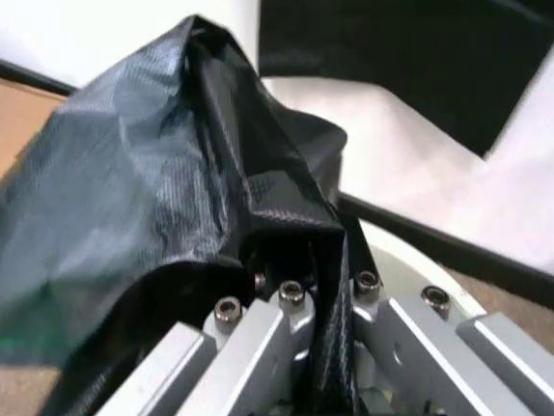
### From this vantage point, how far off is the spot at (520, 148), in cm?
Approx. 42.2 centimetres.

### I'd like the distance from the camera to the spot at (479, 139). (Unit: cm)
Approx. 37.3 centimetres.

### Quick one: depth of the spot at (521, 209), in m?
Approx. 0.467 metres.

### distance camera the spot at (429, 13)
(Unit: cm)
Approx. 33.5 centimetres.

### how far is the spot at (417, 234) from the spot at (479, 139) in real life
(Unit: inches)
Approx. 7.1 inches.

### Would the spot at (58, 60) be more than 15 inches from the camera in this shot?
Yes.

